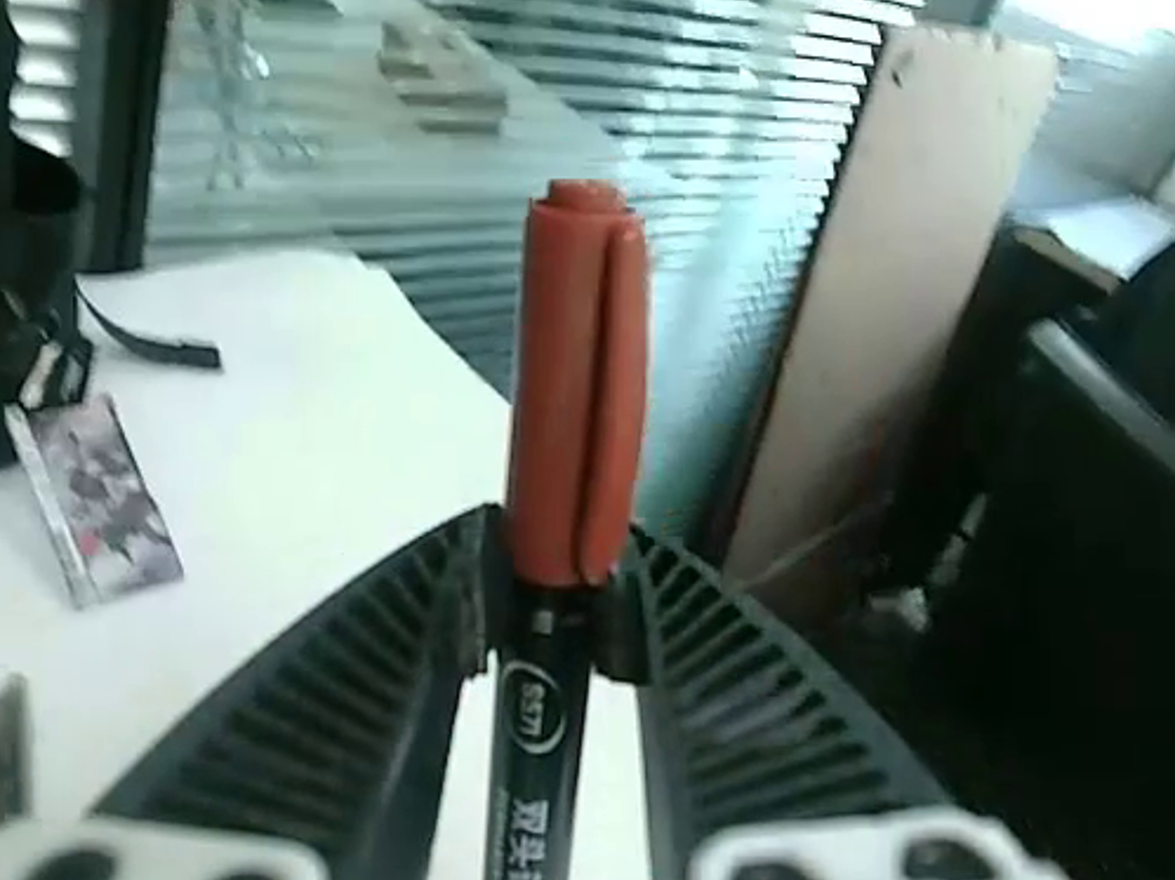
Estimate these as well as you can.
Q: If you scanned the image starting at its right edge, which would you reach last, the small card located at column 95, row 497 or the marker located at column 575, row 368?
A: the small card
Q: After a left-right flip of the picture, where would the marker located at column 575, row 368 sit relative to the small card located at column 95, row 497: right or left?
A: left
